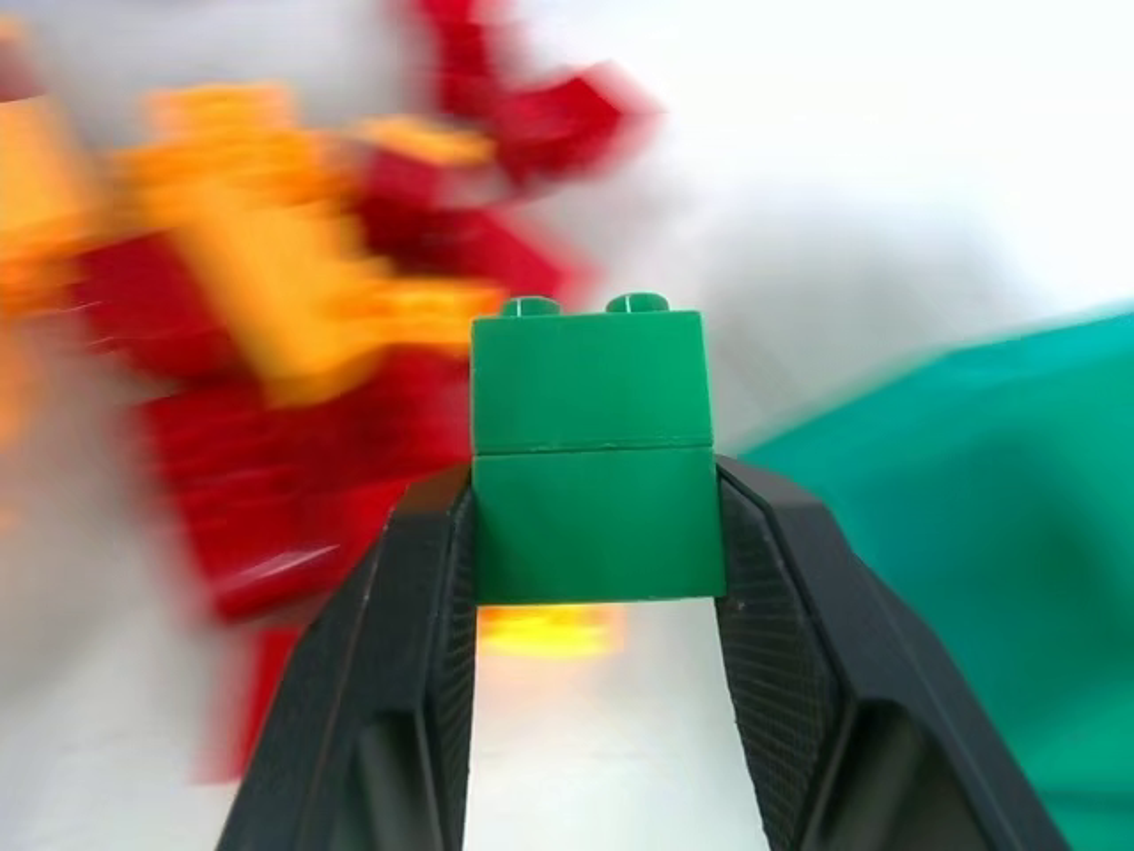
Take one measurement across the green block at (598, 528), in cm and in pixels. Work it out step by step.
Physical size ≈ 1.8 cm
Opposite edges: (595, 453), (601, 602)
Apparent size = √((601 - 595)² + (602 - 453)²) = 149 px
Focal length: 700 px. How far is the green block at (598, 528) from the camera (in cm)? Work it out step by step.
Depth = focal length · physical size / apparent size = 700 · 1.8 / 149 = 8.5 cm
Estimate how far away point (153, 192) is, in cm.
18.5
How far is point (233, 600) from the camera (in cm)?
15.9
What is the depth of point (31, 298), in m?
0.175
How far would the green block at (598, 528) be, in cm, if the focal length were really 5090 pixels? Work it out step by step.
Depth = focal length · physical size / apparent size = 5090 · 1.8 / 149 = 61.5 cm
